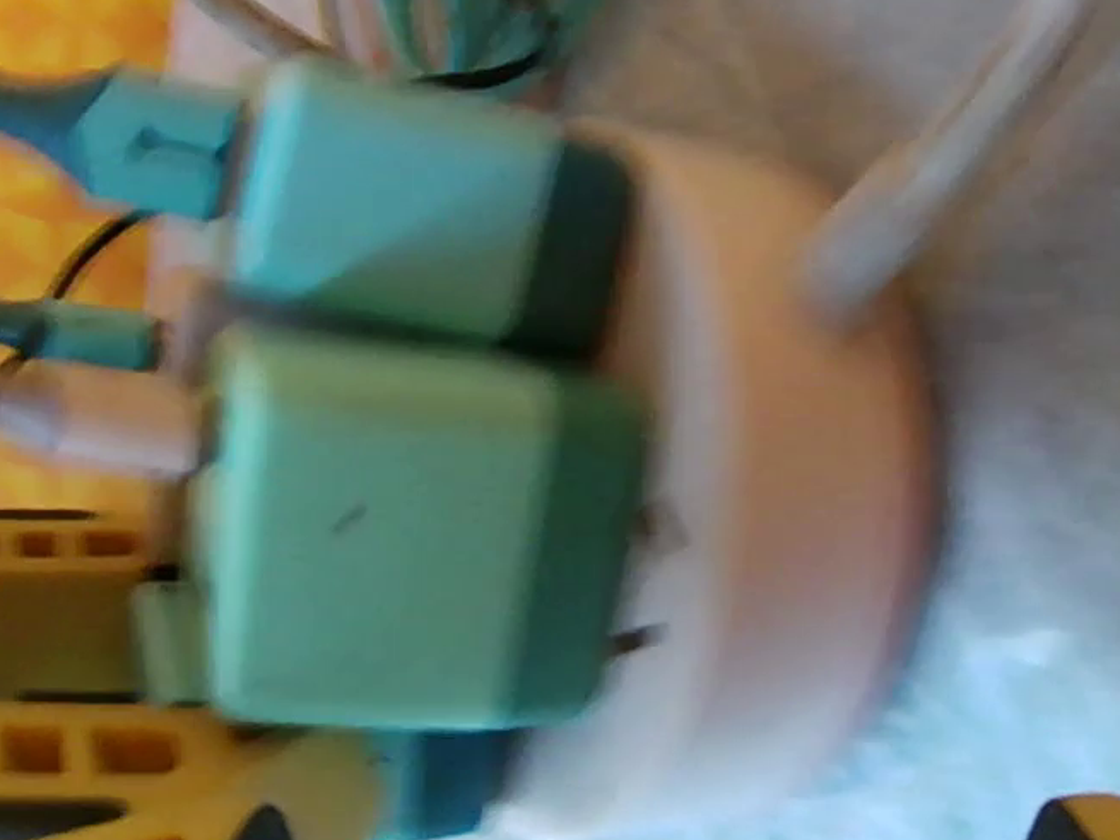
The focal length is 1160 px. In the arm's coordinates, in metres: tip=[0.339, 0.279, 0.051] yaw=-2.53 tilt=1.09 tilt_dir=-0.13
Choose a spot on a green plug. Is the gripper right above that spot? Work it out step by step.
Green plug: pixel (399, 519)
Going straight down, the gripper lands at: (1008, 725)
Error right in the picture ~ -0.028 m
Error up in the picture ~ 0.027 m
Picture right, in the arm's axes = (cos(yaw), sin(yaw)) = (cos(-2.53), sin(-2.53)) = (-0.819, -0.574)
Picture up, in the arm's axes = (-sin(yaw), cos(yaw)) = (0.574, -0.819)
Move = error right * picture right + error up * picture up = -0.028 * (-0.819, -0.574) + 0.027 * (0.574, -0.819) = (0.038, -0.006) m
Target = tip + move = (0.339, 0.279) + (0.038, -0.006) = (0.377, 0.273) m
Length of the move = sqrt(0.038**2 + (-0.006)**2) = 0.038 m
Lined up (within 0.02 m)? 0.038 >= 0.02, so no
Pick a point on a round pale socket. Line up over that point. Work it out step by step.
Round pale socket: pixel (770, 428)
Going straight down, the gripper lands at: (1008, 725)
Error right in the picture ~ -0.011 m
Error up in the picture ~ 0.036 m
Picture right, in the arm's axes = (cos(yaw), sin(yaw)) = (cos(-2.53), sin(-2.53)) = (-0.819, -0.574)
Picture up, in the arm's axes = (-sin(yaw), cos(yaw)) = (0.574, -0.819)
Move = error right * picture right + error up * picture up = -0.011 * (-0.819, -0.574) + 0.036 * (0.574, -0.819) = (0.030, -0.023) m
Target = tip + move = (0.339, 0.279) + (0.030, -0.023) = (0.369, 0.256) m
Length of the move = sqrt(0.030**2 + (-0.023)**2) = 0.038 m
Lined up already (within 0.02 m)? 0.038 >= 0.02, so no
